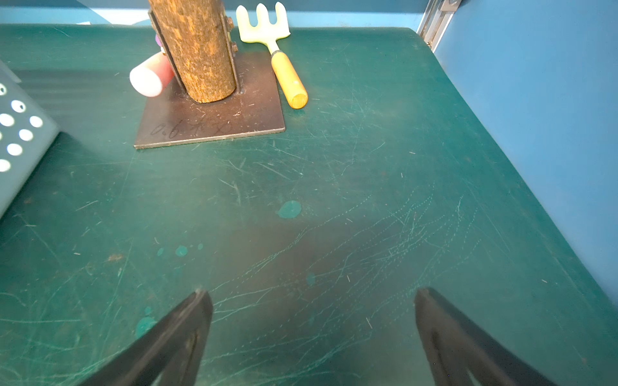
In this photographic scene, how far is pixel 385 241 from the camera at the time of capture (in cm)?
18.4

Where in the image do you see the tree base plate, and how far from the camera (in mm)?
(214, 123), 234 mm

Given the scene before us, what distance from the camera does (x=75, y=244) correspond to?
0.530 ft

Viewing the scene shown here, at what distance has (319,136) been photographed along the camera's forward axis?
24.2 cm

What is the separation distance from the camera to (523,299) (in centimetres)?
16.9

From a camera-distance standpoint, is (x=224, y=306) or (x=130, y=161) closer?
(x=224, y=306)

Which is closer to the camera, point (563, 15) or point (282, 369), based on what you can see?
point (282, 369)

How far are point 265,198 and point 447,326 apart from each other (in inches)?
5.99

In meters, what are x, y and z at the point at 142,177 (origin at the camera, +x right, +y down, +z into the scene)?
(-0.150, -0.007, 0.196)

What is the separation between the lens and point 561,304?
170mm

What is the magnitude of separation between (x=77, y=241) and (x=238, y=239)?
0.119m

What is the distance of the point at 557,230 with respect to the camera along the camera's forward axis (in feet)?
0.672

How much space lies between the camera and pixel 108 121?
227 millimetres

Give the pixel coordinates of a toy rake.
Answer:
[284,74]

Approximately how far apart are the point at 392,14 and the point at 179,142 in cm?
42.4

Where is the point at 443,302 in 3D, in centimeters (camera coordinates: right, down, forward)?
(5.2, 4.2, 8.3)

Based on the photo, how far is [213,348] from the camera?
0.446 feet

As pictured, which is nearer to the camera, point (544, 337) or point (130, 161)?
point (544, 337)

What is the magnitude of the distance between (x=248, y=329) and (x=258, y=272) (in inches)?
1.34
